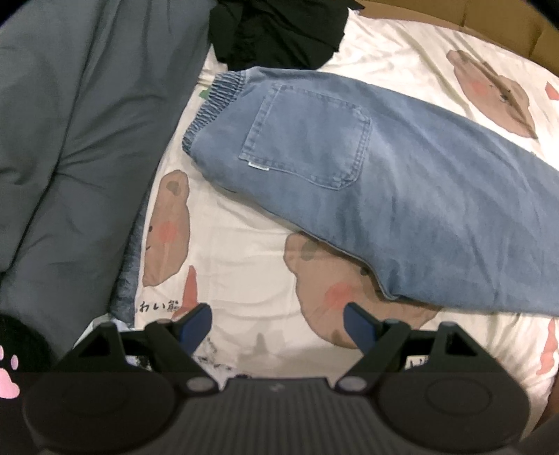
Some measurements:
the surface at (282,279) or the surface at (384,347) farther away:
surface at (282,279)
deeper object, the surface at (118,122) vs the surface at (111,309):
surface at (111,309)
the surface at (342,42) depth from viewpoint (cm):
38.4
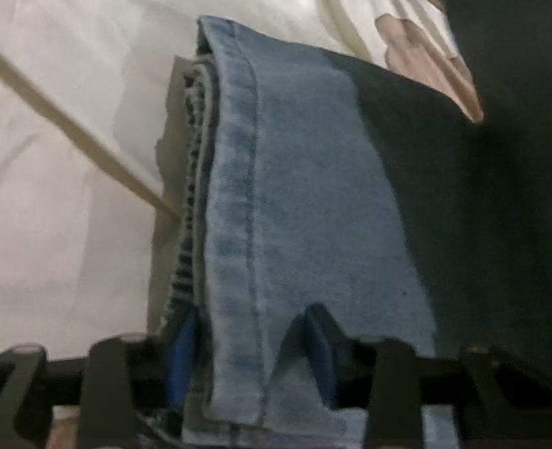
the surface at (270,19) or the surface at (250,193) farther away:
surface at (270,19)
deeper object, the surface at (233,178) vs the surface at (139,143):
surface at (139,143)
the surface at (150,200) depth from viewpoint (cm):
22.6
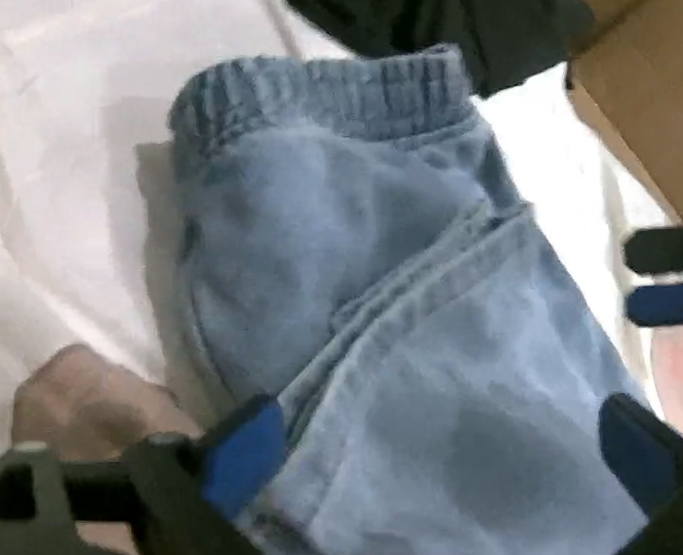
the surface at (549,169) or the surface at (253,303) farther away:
surface at (549,169)
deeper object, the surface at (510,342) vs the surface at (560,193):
surface at (560,193)
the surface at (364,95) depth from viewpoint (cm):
29.2
